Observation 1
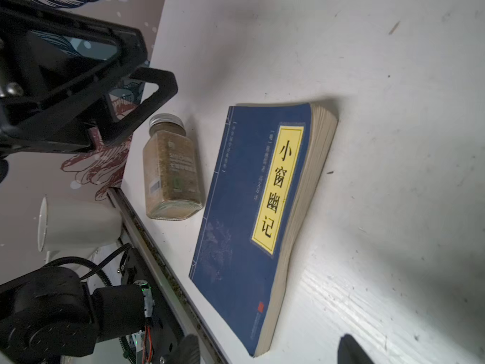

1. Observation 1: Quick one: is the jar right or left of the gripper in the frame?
left
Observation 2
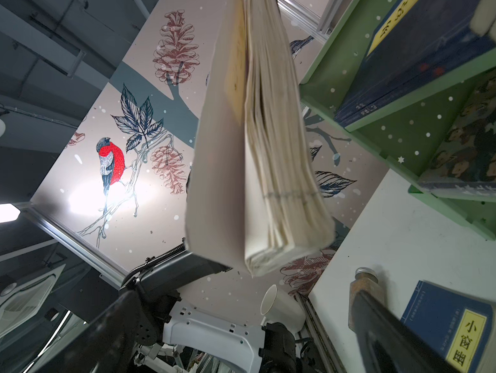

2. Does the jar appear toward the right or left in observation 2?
right
